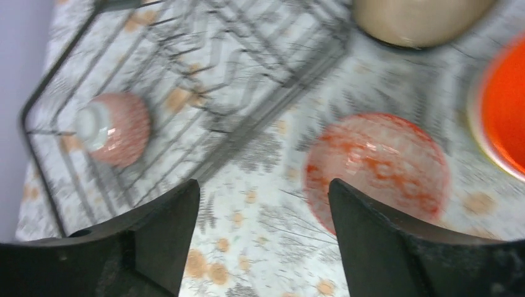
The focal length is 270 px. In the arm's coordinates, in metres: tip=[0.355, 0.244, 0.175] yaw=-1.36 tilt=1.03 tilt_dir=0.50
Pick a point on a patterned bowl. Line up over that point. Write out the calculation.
Patterned bowl: pixel (373, 151)
Spot straight below the gripper: (319, 180)
Offset right in the picture ≈ 0.050 m
Offset up in the picture ≈ 0.027 m
Picture right, in the arm's axes = (cos(yaw), sin(yaw)) = (cos(-1.36), sin(-1.36)) = (0.209, -0.978)
Picture up, in the arm's axes = (-sin(yaw), cos(yaw)) = (0.978, 0.209)
Move = offset right · picture right + offset up · picture up = 0.050 · (0.209, -0.978) + 0.027 · (0.978, 0.209) = (0.037, -0.043) m
Goal = tip + move = (0.355, 0.244) + (0.037, -0.043) = (0.392, 0.201) m
Distance to move = √(0.037² + (-0.043)²) = 0.057 m
Lined up already (within 0.02 m)? 0.057 ≥ 0.02, so no
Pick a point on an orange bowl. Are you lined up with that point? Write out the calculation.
Orange bowl: pixel (504, 92)
Spot straight below the gripper: (319, 180)
Offset right in the picture ≈ 0.138 m
Offset up in the picture ≈ 0.061 m
Picture right, in the arm's axes = (cos(yaw), sin(yaw)) = (cos(-1.36), sin(-1.36)) = (0.209, -0.978)
Picture up, in the arm's axes = (-sin(yaw), cos(yaw)) = (0.978, 0.209)
Move = offset right · picture right + offset up · picture up = 0.138 · (0.209, -0.978) + 0.061 · (0.978, 0.209) = (0.088, -0.122) m
Goal = tip + move = (0.355, 0.244) + (0.088, -0.122) = (0.443, 0.122) m
Distance to move = √(0.088² + (-0.122)²) = 0.150 m
Lined up (within 0.02 m)? 0.150 ≥ 0.02, so no
